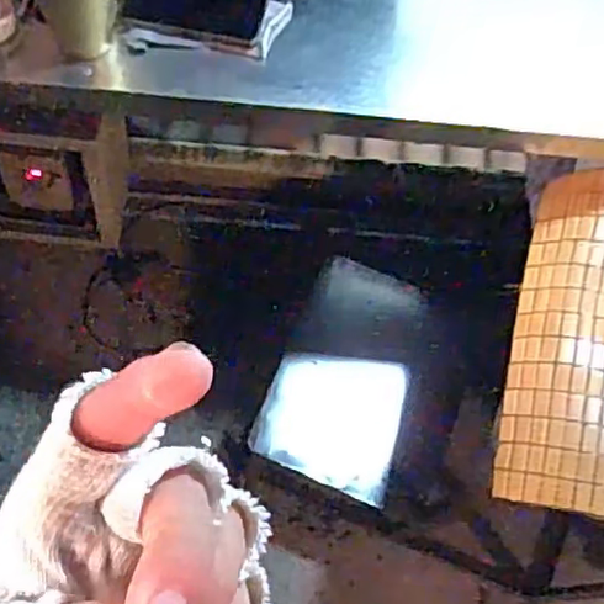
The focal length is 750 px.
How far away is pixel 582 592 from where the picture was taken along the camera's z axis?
4.547 ft

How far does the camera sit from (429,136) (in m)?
1.432

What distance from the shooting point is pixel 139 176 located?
1.299m

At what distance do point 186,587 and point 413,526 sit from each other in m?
1.294

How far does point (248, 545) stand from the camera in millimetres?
221

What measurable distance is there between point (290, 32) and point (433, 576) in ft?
3.171

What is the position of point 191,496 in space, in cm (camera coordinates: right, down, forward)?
(-3.2, 5.6, 20.8)

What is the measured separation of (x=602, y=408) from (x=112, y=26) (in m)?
0.710

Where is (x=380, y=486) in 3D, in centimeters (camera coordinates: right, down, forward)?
(12.3, 30.5, 122.3)

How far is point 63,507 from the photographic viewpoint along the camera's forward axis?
212 millimetres

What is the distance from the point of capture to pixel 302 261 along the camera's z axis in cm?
147.5

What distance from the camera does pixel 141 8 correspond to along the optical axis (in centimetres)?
89.7

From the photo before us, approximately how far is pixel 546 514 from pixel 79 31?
111.1 centimetres

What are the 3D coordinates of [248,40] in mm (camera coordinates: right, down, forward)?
(-69, -291, 917)

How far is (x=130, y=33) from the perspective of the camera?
89.6 centimetres

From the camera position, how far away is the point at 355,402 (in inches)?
51.37
